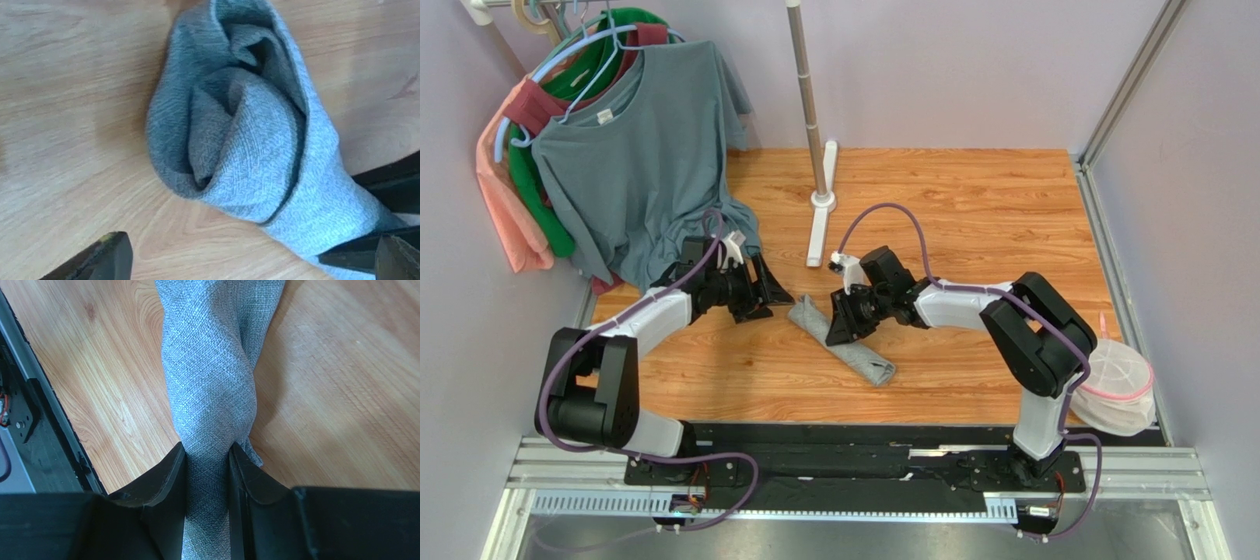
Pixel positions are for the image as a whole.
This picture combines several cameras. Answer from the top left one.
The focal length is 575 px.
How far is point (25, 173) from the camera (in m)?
0.170
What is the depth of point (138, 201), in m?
0.204
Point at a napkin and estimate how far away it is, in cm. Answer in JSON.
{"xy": [240, 125], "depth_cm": 18.5}
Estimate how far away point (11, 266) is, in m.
0.177
